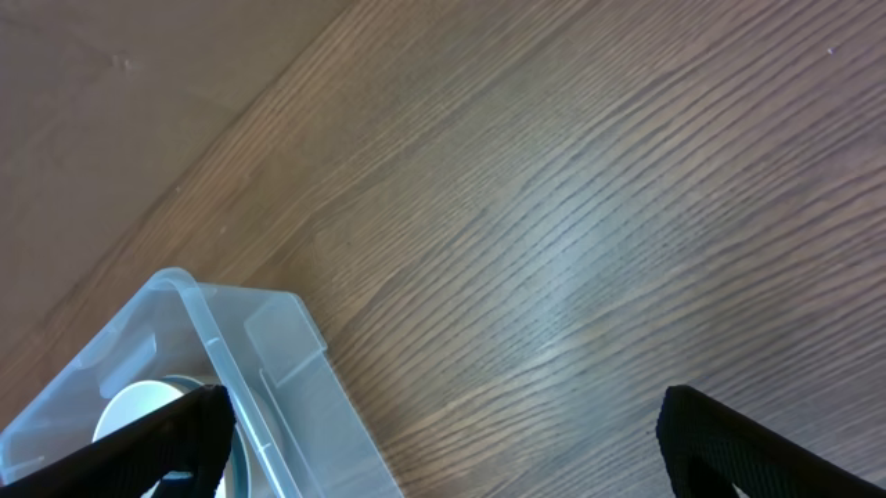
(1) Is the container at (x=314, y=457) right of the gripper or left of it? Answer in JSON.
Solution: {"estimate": "left"}
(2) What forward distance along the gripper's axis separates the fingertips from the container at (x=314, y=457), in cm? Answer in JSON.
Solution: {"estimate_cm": 23.3}
